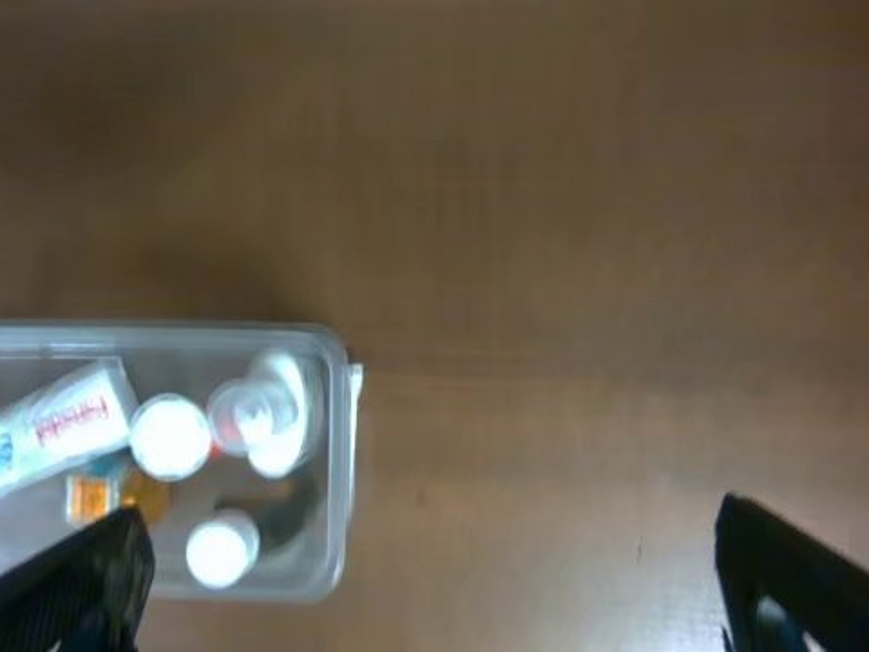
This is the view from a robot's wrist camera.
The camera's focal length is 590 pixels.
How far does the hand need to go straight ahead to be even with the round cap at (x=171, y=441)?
~5.3 inches.
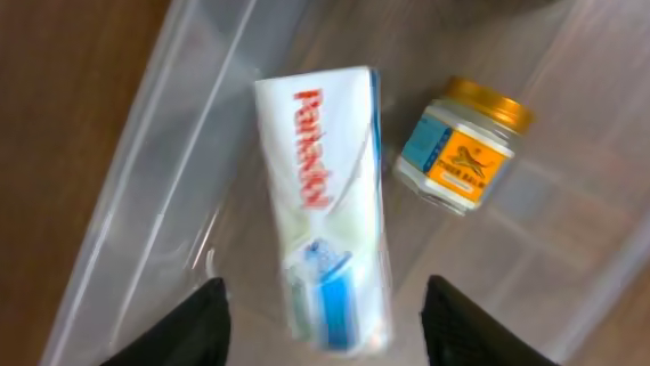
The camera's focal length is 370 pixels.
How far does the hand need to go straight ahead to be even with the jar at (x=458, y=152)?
~2.5 inches.
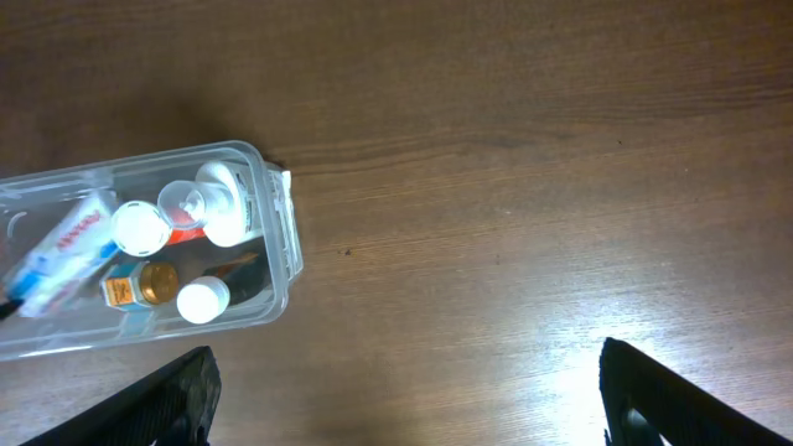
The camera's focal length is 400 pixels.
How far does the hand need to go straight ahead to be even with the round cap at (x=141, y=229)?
~5.8 inches.
